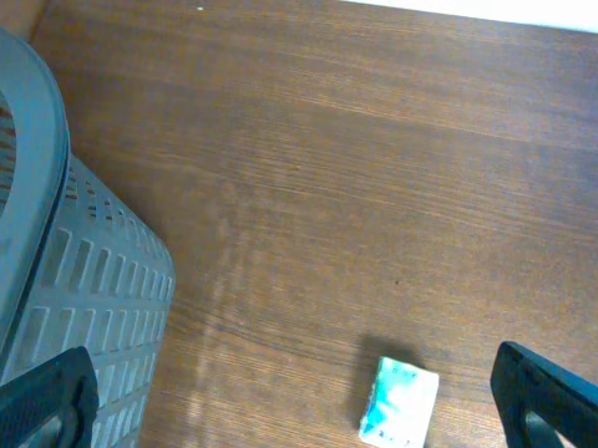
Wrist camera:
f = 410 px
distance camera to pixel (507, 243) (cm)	40.6
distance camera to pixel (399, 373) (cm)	35.5
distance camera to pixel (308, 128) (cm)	45.7
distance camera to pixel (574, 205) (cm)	41.0
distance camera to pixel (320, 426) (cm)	37.6
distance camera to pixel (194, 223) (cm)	43.8
